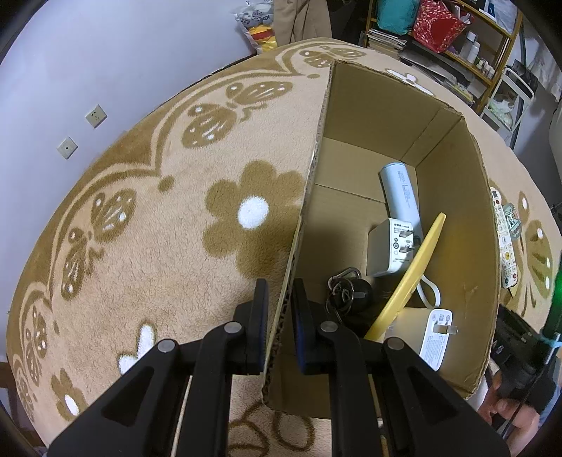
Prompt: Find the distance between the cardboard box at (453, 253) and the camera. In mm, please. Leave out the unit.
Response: 142

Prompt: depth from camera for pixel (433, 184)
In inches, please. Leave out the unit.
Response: 7.4

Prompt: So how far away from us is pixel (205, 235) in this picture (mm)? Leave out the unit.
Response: 209

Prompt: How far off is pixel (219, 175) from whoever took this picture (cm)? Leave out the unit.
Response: 23.6

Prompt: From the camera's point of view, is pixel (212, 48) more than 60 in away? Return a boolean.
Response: false

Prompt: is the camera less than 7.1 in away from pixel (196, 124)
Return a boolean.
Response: false

